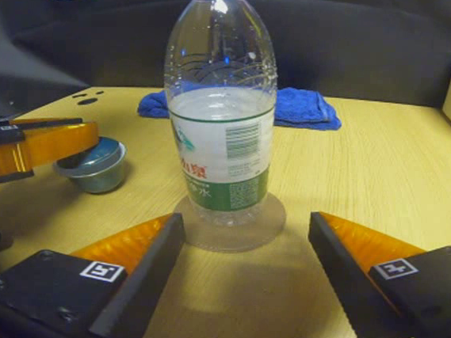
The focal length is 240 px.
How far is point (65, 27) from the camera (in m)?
0.42
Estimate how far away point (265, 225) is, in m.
0.19
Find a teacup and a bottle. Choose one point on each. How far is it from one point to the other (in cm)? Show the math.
Teacup: pixel (97, 165), depth: about 19.6 cm
Bottle: pixel (220, 106), depth: about 12.7 cm
Offset across the image: about 13.6 cm
Depth offset = 19.6 - 12.7 = 6.9 cm
Distance = sqrt(offset across the image^2 + depth offset^2) = sqrt(13.6^2 + 6.9^2) = 15.3 cm
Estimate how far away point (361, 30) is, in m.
0.39
